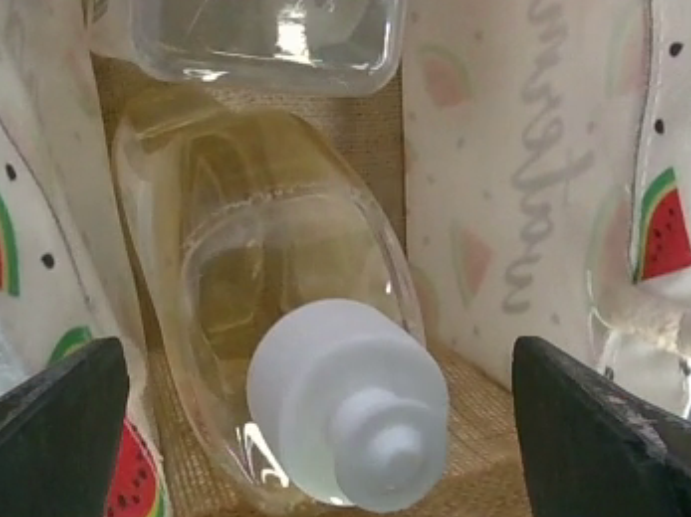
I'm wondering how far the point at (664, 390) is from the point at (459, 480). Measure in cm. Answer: 5.6 centimetres
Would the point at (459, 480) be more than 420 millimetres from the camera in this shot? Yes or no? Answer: No
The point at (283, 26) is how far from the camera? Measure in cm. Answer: 12.1 centimetres
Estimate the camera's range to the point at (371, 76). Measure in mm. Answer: 130 millimetres
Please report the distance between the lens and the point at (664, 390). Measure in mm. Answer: 195 millimetres
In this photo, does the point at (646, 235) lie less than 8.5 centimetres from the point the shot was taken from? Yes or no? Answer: No
